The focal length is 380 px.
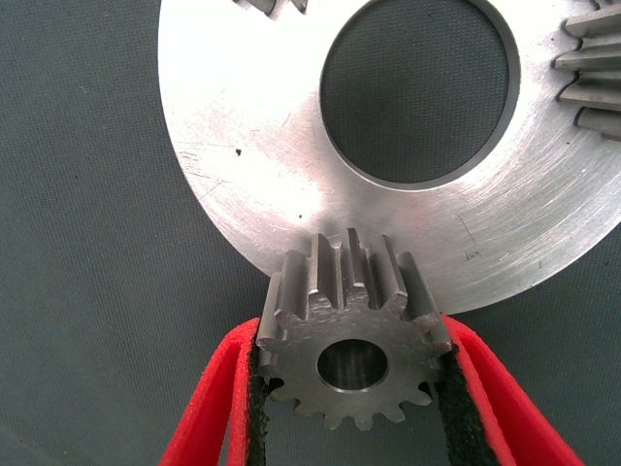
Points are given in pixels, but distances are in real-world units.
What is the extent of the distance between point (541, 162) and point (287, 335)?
8.1cm

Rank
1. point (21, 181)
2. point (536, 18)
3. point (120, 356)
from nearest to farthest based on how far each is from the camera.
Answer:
point (536, 18)
point (21, 181)
point (120, 356)

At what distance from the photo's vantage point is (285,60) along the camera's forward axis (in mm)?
94

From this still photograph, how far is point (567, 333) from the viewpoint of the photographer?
0.416 feet

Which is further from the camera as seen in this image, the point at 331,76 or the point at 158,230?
the point at 158,230

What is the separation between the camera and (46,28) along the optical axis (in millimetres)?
101

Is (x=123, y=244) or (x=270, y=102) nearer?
(x=270, y=102)

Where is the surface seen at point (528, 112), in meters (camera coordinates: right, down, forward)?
(0.055, -0.033, 0.095)

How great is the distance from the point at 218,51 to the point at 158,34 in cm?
2.0

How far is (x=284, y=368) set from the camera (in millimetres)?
81

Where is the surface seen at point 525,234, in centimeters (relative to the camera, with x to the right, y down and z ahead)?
(6.1, -0.2, 10.7)

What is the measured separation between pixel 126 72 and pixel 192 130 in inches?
1.01

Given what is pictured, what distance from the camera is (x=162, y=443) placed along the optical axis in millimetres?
163

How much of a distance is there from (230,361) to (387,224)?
5.8 centimetres

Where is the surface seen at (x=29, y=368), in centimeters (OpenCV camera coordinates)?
(-11.6, 5.3, 15.2)

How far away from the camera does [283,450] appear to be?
0.161 metres

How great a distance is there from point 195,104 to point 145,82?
0.018 m

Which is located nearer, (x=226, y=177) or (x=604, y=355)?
(x=226, y=177)

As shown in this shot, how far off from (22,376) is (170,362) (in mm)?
67

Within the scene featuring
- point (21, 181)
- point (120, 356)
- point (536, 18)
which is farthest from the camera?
point (120, 356)

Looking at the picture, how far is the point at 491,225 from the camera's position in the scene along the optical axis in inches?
4.19

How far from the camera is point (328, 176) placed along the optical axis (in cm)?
10.5

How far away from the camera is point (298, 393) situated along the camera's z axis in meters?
0.085
